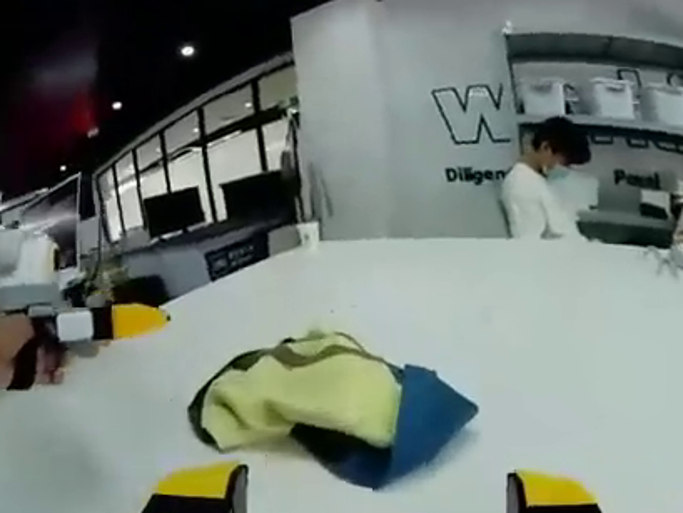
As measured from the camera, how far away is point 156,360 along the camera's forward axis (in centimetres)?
53.7

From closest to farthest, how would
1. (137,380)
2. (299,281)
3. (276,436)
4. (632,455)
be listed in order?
(632,455) → (276,436) → (137,380) → (299,281)

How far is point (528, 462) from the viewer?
18.8cm

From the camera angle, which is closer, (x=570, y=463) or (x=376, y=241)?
(x=570, y=463)

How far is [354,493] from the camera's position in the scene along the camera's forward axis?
8.04 inches

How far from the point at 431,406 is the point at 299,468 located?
0.117 m

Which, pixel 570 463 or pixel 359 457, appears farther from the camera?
pixel 359 457

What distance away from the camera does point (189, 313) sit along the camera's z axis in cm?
78.0

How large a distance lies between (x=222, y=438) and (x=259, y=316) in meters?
0.359

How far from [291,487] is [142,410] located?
0.272 m

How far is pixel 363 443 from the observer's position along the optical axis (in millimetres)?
251

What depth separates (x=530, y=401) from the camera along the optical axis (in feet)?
0.817

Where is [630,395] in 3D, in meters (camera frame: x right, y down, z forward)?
(0.247, 0.108, 0.208)

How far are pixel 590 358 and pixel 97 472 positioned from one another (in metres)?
0.534

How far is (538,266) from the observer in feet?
1.869

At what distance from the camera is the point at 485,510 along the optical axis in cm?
16.1

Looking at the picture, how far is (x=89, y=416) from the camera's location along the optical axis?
378 mm

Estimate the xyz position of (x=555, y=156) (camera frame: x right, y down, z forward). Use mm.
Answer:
(809, -420, 1148)

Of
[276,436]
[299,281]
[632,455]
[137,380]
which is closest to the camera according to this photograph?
[632,455]

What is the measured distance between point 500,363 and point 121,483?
1.324 ft

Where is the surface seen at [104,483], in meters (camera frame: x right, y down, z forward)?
(-0.247, 0.213, 0.238)

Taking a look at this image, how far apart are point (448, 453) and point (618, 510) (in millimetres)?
136
